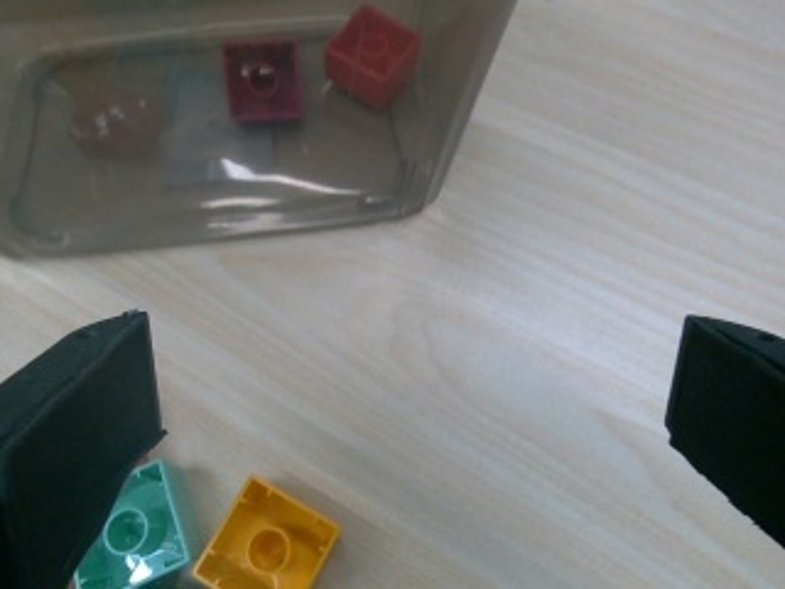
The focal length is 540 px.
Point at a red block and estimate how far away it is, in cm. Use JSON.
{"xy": [263, 79], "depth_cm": 23.6}
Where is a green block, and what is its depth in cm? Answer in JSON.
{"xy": [143, 548], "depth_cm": 15.7}
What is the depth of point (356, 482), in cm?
18.3
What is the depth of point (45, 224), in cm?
22.3
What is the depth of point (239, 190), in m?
0.231
